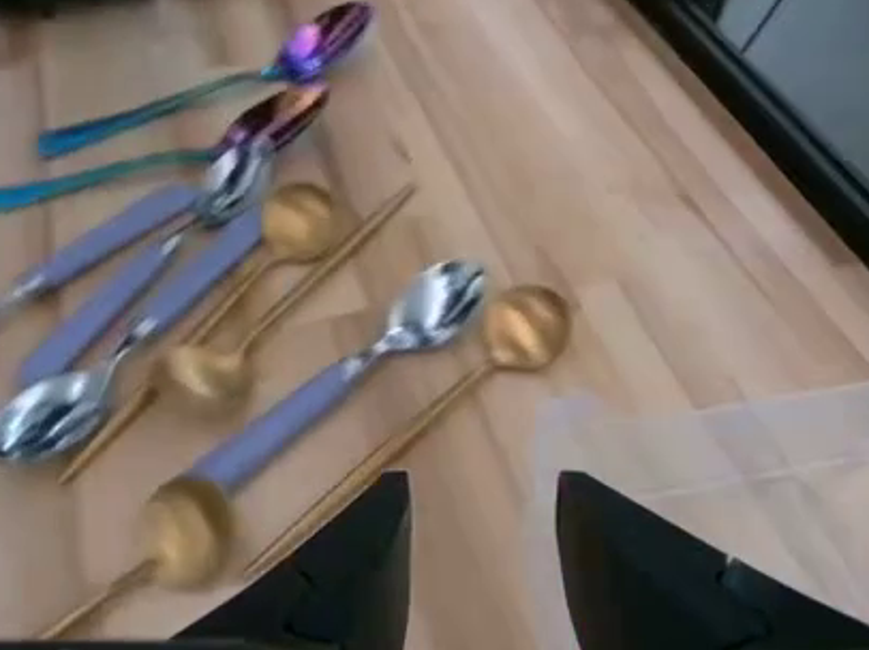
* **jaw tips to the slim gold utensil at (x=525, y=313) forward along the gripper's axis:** 8 inches
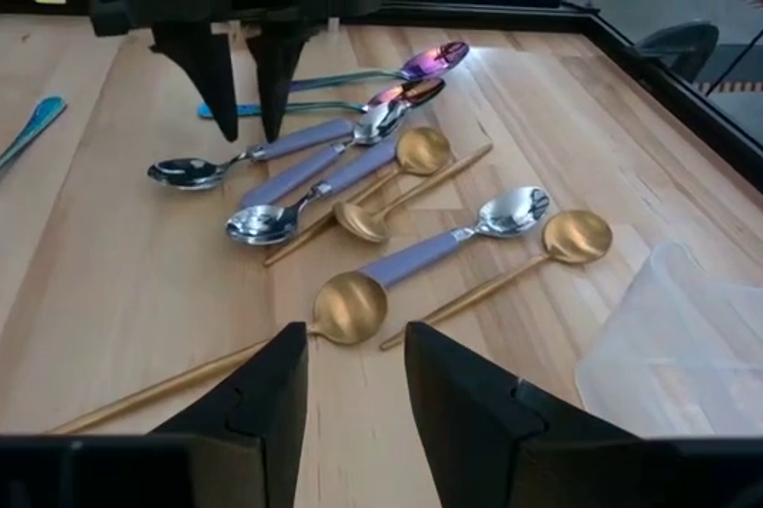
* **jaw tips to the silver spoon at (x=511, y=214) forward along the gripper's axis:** 8 inches
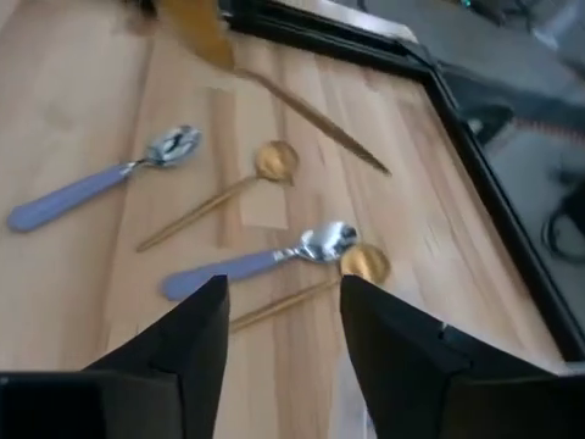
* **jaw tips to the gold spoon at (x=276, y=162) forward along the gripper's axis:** 11 inches
